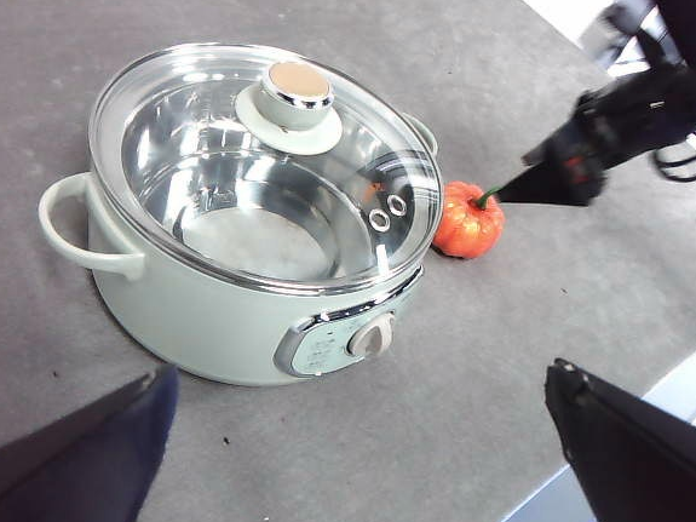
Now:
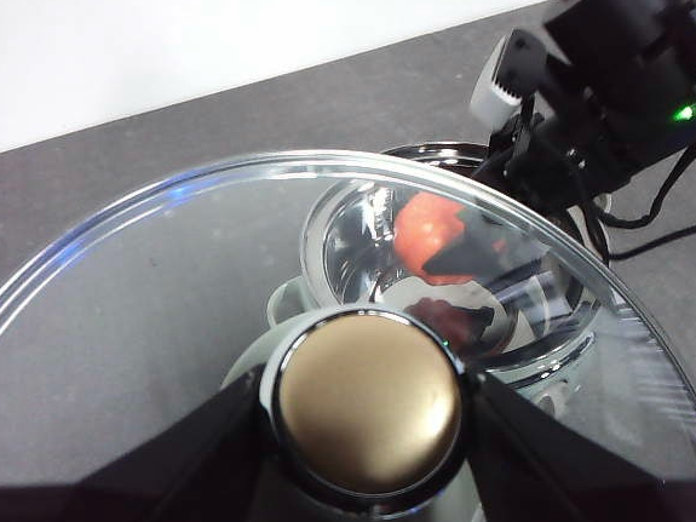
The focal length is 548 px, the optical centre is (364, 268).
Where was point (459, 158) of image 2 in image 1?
hidden
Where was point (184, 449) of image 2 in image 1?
on the gripper
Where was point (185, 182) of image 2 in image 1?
out of view
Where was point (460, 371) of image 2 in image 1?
moved
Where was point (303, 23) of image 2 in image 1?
out of view
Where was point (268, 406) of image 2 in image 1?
moved
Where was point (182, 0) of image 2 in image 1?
out of view
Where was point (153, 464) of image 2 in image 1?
on the gripper
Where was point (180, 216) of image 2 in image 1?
out of view
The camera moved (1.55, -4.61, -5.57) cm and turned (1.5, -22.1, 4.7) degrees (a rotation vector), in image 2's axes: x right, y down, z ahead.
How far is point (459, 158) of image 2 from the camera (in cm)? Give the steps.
Match in image 1: hidden, so can't triangulate
Depth ≈ 50.5 cm
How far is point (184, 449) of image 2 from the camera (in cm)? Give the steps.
Match in image 1: it moves with the camera, so can't triangulate
Depth ≈ 8.9 cm
